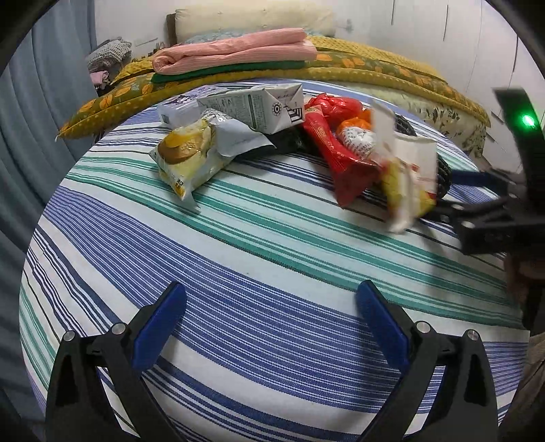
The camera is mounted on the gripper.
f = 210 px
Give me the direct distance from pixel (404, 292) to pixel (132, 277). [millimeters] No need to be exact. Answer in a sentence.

Measured point to point, pixel (404, 292) and pixel (132, 277) are 181 millimetres apart.

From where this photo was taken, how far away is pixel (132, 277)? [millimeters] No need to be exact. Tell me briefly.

Pixel (132, 277) sits 116 millimetres from the camera.

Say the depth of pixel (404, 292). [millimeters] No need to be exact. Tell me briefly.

The image puts pixel (404, 292) at a depth of 111 millimetres.

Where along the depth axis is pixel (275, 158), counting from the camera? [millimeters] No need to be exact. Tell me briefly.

Measured from the camera, pixel (275, 158) is 185 millimetres away.

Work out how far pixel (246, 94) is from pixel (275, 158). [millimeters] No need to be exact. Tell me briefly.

The distance from pixel (246, 94) to pixel (275, 158) is 65 millimetres.

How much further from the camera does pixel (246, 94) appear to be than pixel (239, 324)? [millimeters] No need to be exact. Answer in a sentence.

The depth gap between pixel (239, 324) and the farther pixel (246, 94) is 42 millimetres.

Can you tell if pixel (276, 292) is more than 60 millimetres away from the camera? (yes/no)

Yes

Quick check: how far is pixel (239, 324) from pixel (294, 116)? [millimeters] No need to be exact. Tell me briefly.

The distance from pixel (239, 324) to pixel (294, 116) is 165 millimetres.

